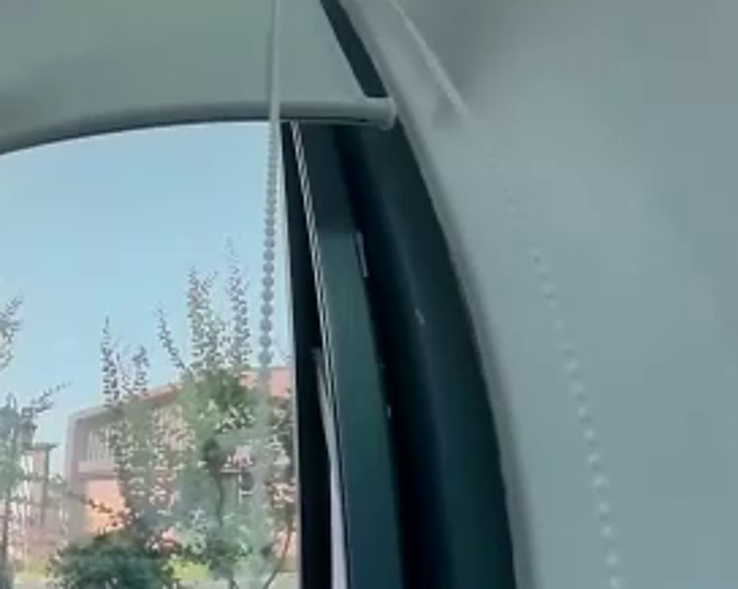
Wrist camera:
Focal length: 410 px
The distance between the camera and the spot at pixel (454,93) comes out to 28.6 centimeters.
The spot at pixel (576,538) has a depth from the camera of 15.4 centimeters.
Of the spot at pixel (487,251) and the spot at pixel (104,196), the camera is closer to the spot at pixel (487,251).
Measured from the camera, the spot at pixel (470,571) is 18.0 centimeters away.
